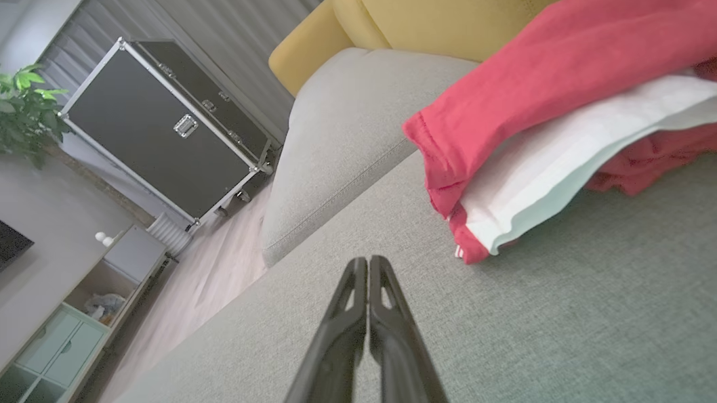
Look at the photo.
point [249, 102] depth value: 349 centimetres.
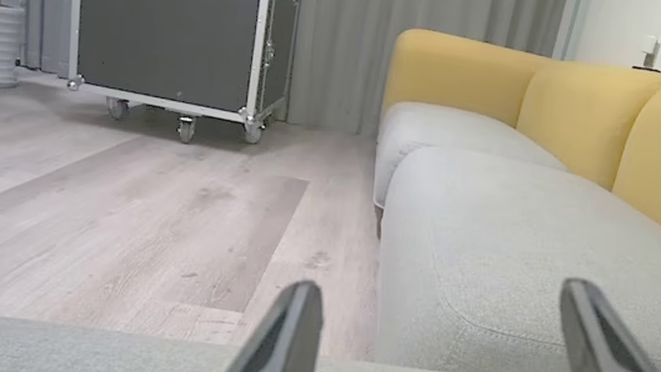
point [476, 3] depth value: 352 centimetres.
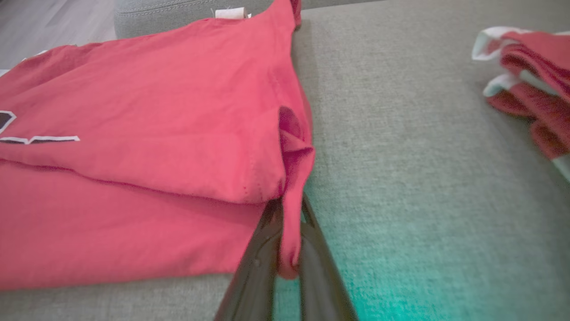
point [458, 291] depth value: 8 centimetres.
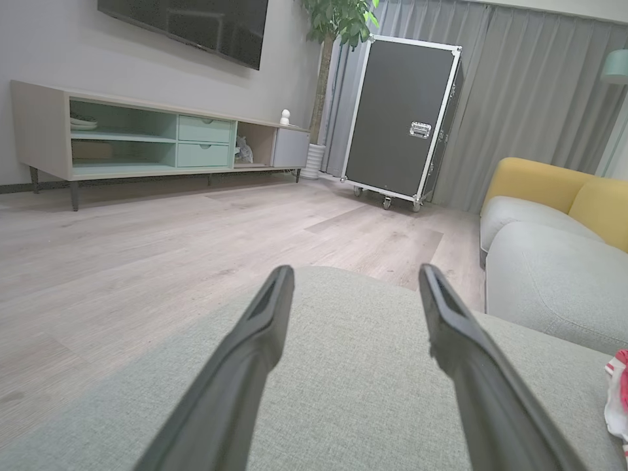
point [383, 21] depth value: 345 centimetres.
